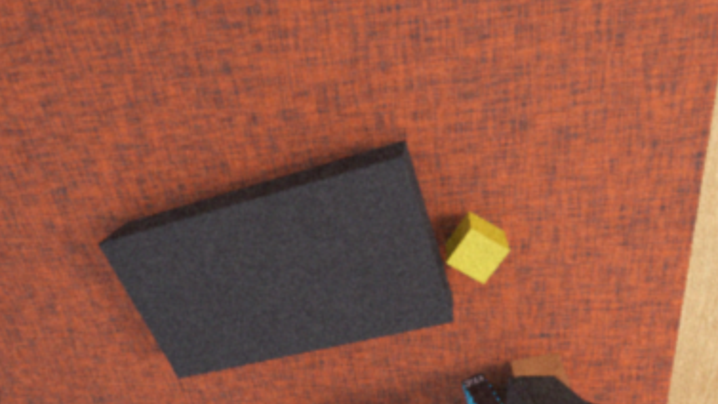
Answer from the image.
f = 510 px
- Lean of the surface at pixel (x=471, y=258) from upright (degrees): 90 deg
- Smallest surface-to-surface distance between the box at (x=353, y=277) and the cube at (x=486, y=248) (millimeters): 5 mm
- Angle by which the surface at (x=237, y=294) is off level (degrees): 0 deg
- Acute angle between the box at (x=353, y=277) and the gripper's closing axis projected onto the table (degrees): 19 deg
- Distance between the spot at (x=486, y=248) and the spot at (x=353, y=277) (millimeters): 76 mm
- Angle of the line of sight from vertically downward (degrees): 23 deg
